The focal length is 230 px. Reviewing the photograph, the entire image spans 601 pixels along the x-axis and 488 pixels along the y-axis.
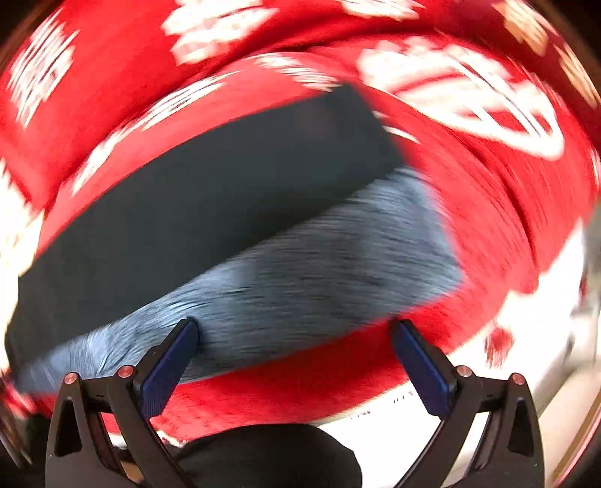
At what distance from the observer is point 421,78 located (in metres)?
0.169

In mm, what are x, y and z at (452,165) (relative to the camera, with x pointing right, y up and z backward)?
(105, 60, -121)

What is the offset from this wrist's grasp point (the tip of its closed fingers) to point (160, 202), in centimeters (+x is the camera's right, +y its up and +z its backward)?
(-9.0, 7.2, -0.3)

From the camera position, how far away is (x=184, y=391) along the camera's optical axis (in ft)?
0.350

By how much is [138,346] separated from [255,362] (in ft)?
0.250

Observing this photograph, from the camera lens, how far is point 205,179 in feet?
0.429

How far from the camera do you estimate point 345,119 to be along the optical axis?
133mm

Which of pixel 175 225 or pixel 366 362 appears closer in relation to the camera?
pixel 366 362

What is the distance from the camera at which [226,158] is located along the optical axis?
134 mm

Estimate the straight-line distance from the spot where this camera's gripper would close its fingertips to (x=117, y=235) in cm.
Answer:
14.0

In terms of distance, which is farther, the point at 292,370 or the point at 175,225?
the point at 175,225

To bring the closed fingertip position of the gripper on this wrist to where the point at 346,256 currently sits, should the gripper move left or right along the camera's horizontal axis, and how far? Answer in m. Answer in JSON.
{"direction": "right", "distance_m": 0.023}

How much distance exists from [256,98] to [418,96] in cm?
15.8

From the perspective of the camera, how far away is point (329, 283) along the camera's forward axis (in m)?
0.105

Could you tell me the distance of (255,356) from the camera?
0.104m

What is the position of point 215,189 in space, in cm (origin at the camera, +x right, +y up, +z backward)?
(-4.7, 3.9, -12.7)

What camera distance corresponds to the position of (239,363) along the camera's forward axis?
0.343ft

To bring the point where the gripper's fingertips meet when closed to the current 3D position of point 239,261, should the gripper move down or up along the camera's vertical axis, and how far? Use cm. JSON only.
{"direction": "up", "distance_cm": 3.4}

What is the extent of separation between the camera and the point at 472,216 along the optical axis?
0.107 m

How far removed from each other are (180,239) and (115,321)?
73mm

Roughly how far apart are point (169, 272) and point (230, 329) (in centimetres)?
4.8

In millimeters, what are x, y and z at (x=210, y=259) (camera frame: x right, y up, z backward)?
(-44, -2, -114)

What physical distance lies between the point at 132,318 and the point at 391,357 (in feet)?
0.484

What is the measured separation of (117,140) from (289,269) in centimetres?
40.2
